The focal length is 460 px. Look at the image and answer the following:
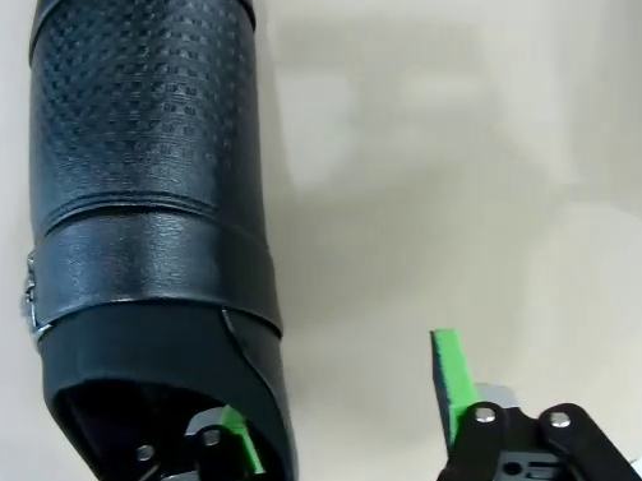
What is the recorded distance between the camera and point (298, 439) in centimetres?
22.4

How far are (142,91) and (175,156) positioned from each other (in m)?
0.02

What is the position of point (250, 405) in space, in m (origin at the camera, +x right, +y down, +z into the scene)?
(-0.018, 0.042, 0.112)

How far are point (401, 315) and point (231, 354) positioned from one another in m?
0.11

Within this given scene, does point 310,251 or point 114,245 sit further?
point 310,251

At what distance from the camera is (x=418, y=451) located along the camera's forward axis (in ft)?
0.75

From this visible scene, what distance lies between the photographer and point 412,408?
21.9cm

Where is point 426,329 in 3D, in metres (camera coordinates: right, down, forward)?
(0.048, 0.041, 0.204)

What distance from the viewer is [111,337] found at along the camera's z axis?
4.04 inches

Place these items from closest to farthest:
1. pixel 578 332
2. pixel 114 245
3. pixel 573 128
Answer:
1. pixel 114 245
2. pixel 573 128
3. pixel 578 332

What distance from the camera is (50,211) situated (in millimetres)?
114

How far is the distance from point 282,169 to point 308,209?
0.063 ft

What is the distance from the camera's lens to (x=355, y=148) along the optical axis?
17.7 cm

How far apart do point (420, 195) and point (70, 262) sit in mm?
131

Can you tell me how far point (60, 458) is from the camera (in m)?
0.23

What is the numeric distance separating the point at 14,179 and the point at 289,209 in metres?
0.13

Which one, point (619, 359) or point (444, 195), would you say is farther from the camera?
point (619, 359)

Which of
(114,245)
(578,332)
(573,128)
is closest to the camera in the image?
(114,245)

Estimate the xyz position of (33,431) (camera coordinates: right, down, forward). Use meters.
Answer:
(-0.175, 0.115, 0.225)

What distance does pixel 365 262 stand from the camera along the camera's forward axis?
0.632 ft

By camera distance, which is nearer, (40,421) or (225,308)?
(225,308)

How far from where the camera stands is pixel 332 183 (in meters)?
0.18

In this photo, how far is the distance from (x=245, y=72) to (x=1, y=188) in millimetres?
134
